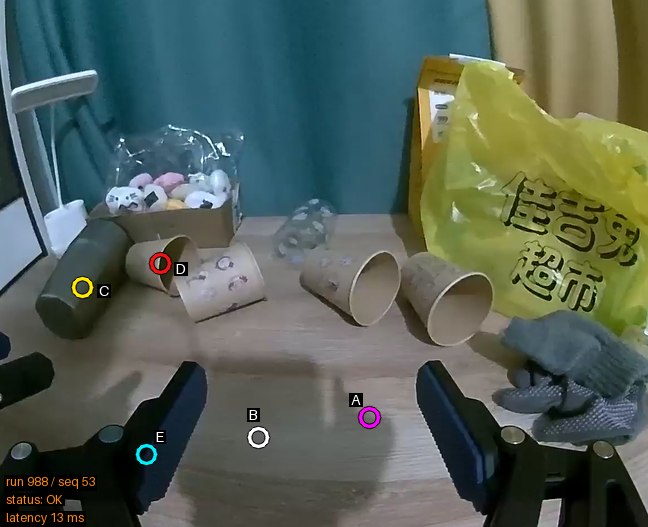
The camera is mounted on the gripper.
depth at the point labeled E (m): 0.061
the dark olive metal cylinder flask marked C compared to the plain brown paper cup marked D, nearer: dark olive metal cylinder flask
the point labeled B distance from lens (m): 0.226
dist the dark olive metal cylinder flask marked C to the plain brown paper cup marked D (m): 0.100
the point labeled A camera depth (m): 0.239
